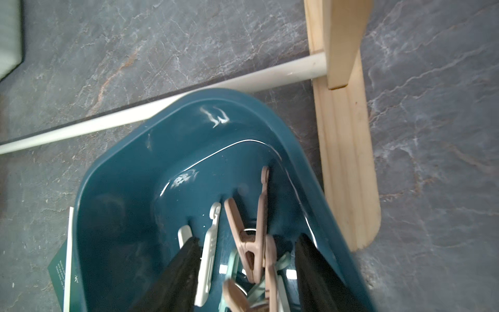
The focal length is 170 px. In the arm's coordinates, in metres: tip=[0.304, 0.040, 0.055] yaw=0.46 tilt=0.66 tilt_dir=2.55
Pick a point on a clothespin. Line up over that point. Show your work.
Clothespin: at (250, 244)
Going straight down, the gripper lands at: (272, 227)
Offset right in the image: about -0.014 m
Offset up in the image: about -0.010 m
Image right, in the arm's axes = (cos(yaw), sin(yaw)) = (cos(0.46), sin(0.46)) = (0.896, 0.444)
Image up, in the arm's axes = (-sin(yaw), cos(yaw)) = (-0.444, 0.896)
Move = offset right * image right + offset up * image up = -0.014 * (0.896, 0.444) + (-0.010) * (-0.444, 0.896) = (-0.008, -0.015) m
Target = tip + move = (0.304, 0.040) + (-0.008, -0.015) = (0.296, 0.025) m
Length of the move = sqrt((-0.008)^2 + (-0.015)^2) = 0.017 m
Already lined up (within 0.02 m)? 0.017 < 0.02, so yes
